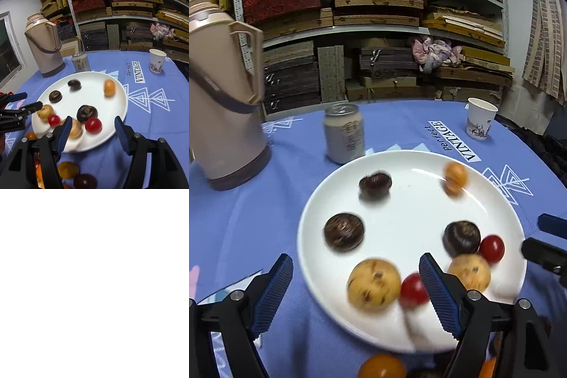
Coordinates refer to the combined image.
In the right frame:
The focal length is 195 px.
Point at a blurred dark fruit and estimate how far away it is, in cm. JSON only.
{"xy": [375, 182], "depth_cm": 23.6}
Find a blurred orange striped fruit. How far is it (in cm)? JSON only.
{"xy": [454, 177], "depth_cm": 23.6}
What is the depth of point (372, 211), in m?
0.241
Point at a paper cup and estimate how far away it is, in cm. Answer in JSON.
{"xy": [481, 118], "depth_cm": 32.8}
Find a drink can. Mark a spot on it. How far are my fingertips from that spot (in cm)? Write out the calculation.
Where the fingertips would meet: pixel (356, 255), depth ~ 13.1 cm
Drink can: pixel (345, 136), depth ~ 28.4 cm
Ahead = object depth - fingertip depth = 28.4 - 13.1 = 15.3 cm
Right of the fingertips ~ -1.7 cm
Down from the fingertips ~ -13.7 cm
Total distance = sqrt(ahead**2 + right**2 + down**2) = sqrt(15.3**2 + (-1.7)**2 + (-13.7)**2) = 20.6 cm
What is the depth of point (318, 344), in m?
0.145
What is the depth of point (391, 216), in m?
0.236
